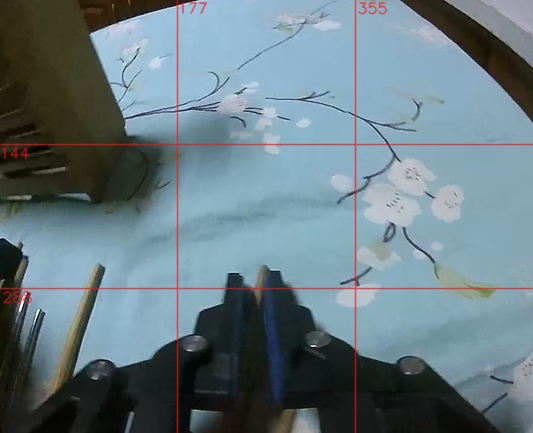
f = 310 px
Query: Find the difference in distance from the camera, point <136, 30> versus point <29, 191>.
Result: 17 cm.
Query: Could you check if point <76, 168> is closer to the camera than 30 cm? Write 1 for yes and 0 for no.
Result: 1
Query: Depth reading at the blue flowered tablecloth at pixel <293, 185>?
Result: 16 cm.
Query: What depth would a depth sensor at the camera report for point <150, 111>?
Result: 21 cm.
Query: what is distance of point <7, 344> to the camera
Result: 12 cm.
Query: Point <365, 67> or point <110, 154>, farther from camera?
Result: Point <365, 67>.
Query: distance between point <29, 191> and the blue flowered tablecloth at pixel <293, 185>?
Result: 18 cm.
